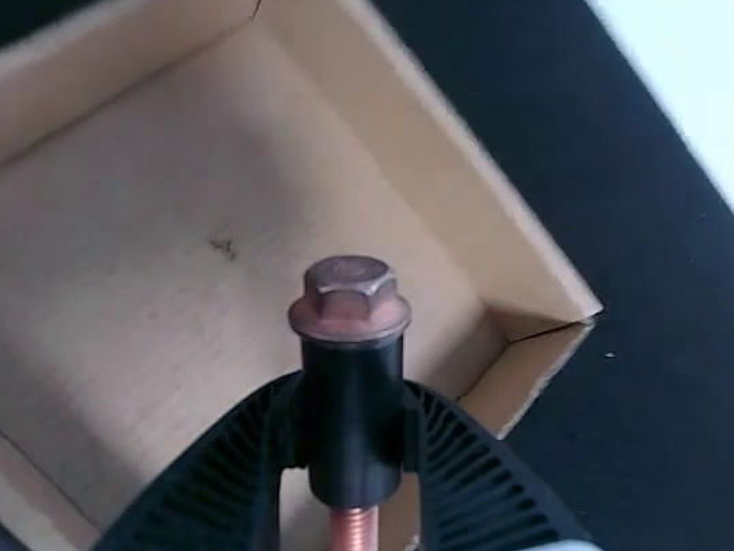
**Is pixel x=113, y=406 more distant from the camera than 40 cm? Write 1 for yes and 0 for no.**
0

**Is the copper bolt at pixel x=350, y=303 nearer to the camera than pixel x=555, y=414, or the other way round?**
copper bolt at pixel x=350, y=303

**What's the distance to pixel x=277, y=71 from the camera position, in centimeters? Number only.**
22.6

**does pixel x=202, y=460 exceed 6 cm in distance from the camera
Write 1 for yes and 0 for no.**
1

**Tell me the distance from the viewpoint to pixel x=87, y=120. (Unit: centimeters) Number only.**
19.9

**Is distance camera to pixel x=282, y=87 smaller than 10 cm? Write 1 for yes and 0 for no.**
0

